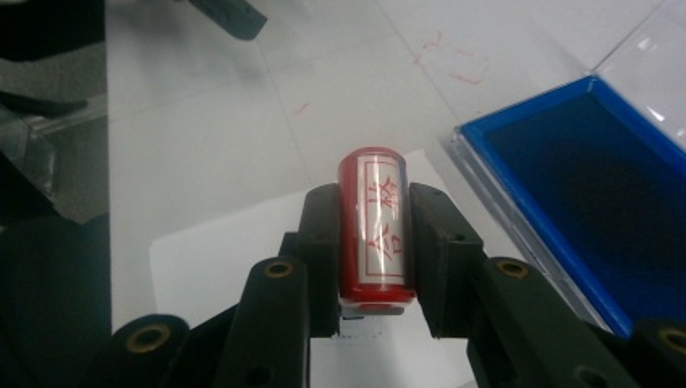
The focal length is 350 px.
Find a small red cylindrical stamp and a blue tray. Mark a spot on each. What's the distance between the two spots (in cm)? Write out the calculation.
Small red cylindrical stamp: at (377, 293), depth ≈ 8.4 cm
Blue tray: at (586, 167), depth ≈ 16.4 cm
Offset across the image ≈ 11.2 cm
Depth offset = 16.4 − 8.4 = 8.0 cm
Total distance = √(offset across the image² + depth offset²) = √(11.2² + 8.0²) = 13.8 cm
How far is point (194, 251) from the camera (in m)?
0.171
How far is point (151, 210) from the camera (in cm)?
18.7
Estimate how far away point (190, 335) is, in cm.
6.0
